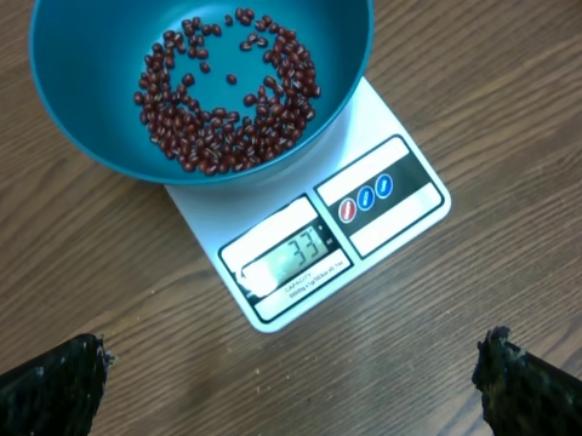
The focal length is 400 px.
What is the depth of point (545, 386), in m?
0.073
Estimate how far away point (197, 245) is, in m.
0.271
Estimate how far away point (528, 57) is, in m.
0.290
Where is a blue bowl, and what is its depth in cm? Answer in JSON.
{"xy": [92, 36], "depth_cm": 22.2}
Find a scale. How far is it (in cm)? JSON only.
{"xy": [294, 229], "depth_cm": 25.0}
